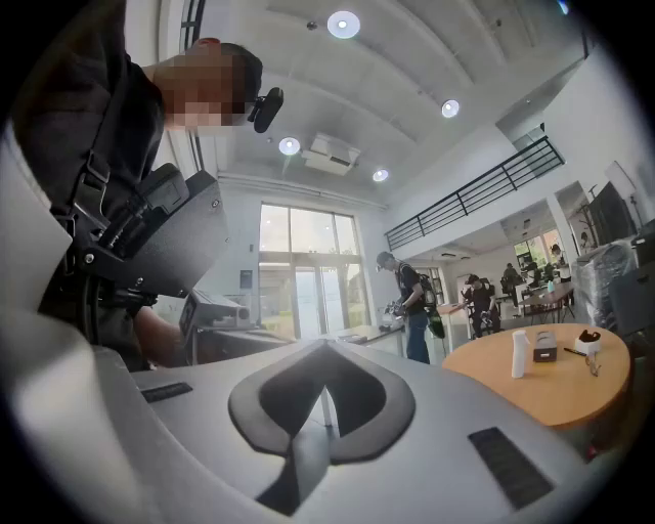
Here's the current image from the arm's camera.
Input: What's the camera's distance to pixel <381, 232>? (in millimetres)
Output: Somewhere near 7625 millimetres.
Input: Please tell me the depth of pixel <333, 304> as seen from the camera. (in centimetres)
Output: It's about 579.2 centimetres away.
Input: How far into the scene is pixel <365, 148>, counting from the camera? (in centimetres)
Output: Around 533.9 centimetres.
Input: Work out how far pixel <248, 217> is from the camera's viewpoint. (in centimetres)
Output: It's about 488.6 centimetres away.
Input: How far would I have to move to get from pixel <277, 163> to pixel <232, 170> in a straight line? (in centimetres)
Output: They're about 178.1 centimetres apart.
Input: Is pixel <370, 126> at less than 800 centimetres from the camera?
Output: yes
